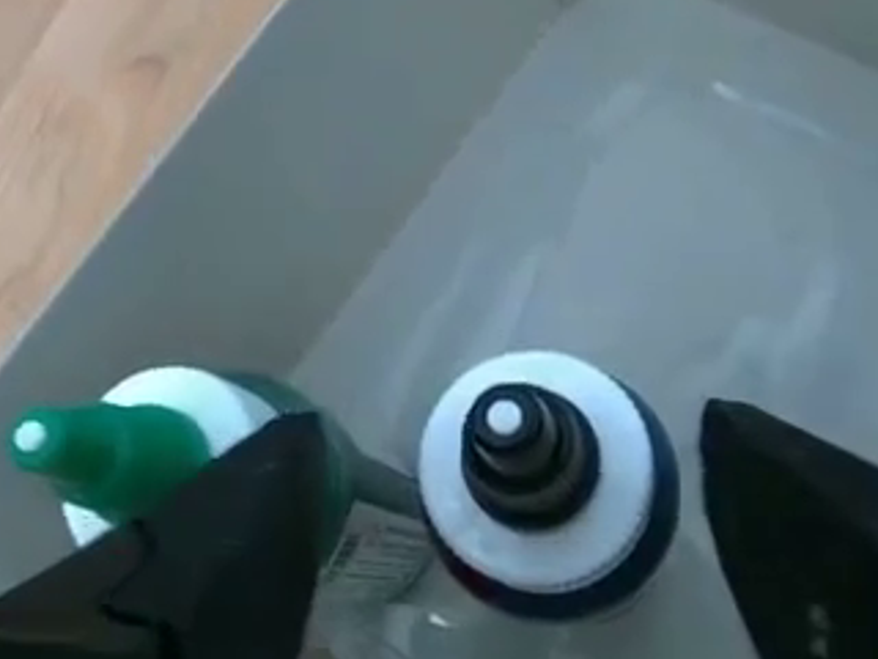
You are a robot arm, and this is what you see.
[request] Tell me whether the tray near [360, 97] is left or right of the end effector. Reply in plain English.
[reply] Left, that's it.
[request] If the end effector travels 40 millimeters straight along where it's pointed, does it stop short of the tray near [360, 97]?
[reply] yep
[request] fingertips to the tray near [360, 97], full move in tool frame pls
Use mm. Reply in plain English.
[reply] Using the gripper's own axes, the move from the fingertips to the tray near [360, 97] is 23 millimeters to the left, 27 millimeters up and 85 millimeters forward.
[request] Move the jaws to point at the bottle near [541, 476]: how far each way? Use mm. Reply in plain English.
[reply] Translate 4 millimeters to the right and 2 millimeters down.
